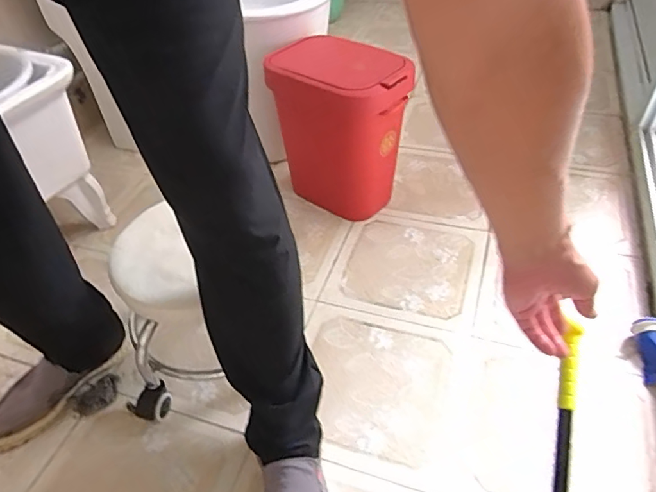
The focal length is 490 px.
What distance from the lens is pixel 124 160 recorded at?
140.9cm

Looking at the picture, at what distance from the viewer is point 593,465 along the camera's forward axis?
0.747 meters

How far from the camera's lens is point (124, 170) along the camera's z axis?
1.406 meters

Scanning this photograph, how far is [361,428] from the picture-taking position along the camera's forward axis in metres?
0.779

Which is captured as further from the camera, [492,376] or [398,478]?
[492,376]

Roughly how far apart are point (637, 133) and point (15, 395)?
4.966 ft

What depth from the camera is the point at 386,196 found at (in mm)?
1119

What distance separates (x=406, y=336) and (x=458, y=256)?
25.1 centimetres

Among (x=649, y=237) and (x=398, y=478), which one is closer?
(x=398, y=478)

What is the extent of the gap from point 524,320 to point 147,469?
59.9 centimetres

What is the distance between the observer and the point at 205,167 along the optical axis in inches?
17.97

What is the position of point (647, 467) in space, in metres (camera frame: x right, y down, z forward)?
(0.463, 0.323, 0.721)

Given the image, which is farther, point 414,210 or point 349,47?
point 414,210

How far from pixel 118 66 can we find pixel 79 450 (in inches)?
24.61

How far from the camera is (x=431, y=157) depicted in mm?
1300

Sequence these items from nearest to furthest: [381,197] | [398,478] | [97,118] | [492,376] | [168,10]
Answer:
[168,10] → [398,478] → [492,376] → [381,197] → [97,118]

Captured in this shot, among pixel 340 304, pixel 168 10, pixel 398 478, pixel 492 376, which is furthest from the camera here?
pixel 340 304

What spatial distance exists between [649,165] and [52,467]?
138.4 centimetres

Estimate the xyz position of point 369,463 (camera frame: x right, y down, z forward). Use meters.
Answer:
(0.063, 0.328, 0.733)

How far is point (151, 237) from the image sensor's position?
2.571 ft

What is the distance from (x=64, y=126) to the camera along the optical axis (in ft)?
3.295

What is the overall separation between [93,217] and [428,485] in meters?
0.915

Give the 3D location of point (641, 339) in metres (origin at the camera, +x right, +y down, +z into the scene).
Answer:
(0.534, 0.159, 0.853)
